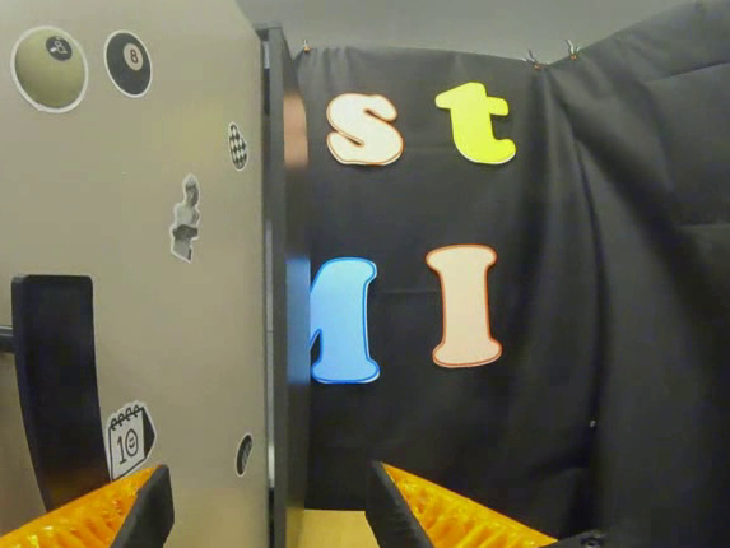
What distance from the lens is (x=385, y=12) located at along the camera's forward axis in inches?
55.01

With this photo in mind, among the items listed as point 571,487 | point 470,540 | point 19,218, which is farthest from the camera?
point 571,487

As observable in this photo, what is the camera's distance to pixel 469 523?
97mm

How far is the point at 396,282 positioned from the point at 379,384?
228 millimetres

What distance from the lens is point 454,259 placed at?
0.823 m

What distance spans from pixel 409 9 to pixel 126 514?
6.251 feet

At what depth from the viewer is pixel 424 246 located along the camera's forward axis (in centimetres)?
82.4

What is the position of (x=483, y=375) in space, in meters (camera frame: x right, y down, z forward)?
(0.249, 0.224, 0.787)

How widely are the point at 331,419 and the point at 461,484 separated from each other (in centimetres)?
34.1

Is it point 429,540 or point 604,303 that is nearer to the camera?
point 429,540

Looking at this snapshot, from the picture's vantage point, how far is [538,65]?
91.7 cm

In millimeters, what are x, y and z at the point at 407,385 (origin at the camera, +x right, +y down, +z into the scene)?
(90, 245, 780)

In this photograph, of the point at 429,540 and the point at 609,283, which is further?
the point at 609,283

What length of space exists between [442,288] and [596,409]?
1.470 feet

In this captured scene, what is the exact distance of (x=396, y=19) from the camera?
138.5cm

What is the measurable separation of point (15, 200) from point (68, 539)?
0.451 ft

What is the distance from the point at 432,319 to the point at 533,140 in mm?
537

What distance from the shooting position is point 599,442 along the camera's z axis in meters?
0.680

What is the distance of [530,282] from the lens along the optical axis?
0.813 m

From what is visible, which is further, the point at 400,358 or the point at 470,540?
the point at 400,358

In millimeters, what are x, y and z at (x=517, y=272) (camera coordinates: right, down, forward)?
(324, -9, 818)

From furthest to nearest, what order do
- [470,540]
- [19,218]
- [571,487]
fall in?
[571,487] > [19,218] > [470,540]

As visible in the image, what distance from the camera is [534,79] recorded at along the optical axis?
0.910m
